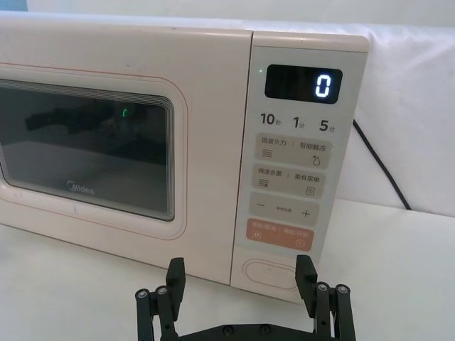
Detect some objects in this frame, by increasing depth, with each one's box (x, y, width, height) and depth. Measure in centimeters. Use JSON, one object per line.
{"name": "pink microwave oven", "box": [0, 12, 369, 289], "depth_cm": 22.9}
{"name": "black power cord", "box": [353, 119, 59, 91], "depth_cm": 45.7}

